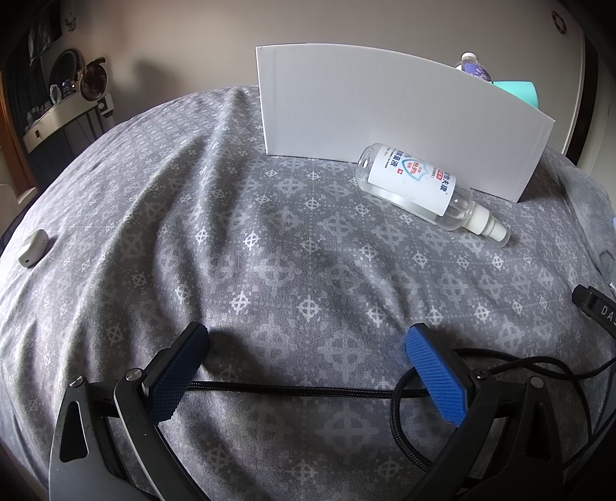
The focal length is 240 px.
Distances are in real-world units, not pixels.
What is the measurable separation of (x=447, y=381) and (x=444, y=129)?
0.547ft

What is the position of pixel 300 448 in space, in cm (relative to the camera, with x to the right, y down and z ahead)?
(-0.2, 8.6, 7.9)

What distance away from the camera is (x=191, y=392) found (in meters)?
0.094

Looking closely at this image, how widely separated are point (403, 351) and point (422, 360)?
0.022 m

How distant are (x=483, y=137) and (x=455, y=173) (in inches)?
1.74

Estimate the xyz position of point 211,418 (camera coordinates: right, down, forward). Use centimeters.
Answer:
(-4.5, 7.9, 8.7)

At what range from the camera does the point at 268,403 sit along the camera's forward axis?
0.093 m

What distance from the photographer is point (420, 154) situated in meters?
0.163

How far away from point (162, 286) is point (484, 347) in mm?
198

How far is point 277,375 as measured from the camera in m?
0.101

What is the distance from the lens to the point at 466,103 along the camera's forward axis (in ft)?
0.382

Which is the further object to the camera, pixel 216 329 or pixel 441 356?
pixel 216 329

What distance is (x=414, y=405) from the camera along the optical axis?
0.090 m

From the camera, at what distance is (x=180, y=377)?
77 millimetres

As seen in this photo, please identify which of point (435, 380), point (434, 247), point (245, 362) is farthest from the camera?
point (434, 247)

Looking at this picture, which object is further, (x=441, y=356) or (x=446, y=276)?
(x=446, y=276)

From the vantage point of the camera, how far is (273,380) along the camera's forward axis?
0.100 metres

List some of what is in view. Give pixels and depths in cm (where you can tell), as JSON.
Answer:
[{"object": "grey patterned bedspread", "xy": [239, 247]}, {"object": "white box", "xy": [385, 116], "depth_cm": 14.3}, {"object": "teal container", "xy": [518, 91]}, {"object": "black braided cable", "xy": [293, 389]}, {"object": "clear water bottle", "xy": [472, 64]}, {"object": "small grey case", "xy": [33, 249]}]
